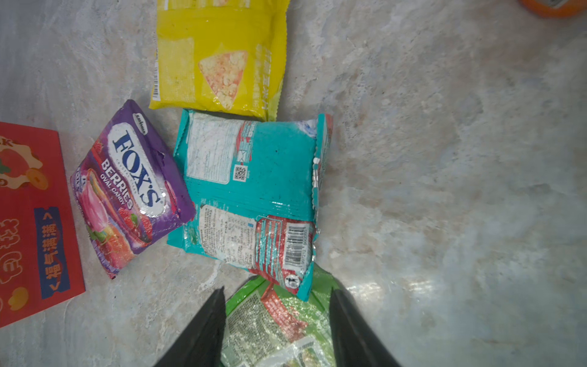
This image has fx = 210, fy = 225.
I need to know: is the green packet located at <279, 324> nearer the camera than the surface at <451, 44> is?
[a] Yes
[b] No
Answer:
[b] No
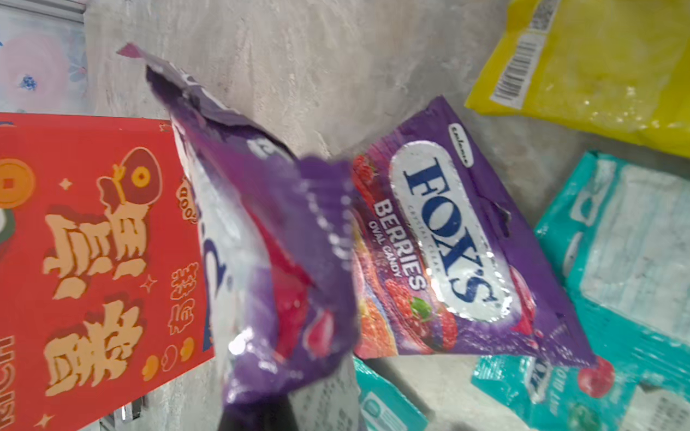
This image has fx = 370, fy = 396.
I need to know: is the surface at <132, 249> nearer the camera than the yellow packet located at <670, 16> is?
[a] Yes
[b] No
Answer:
[b] No
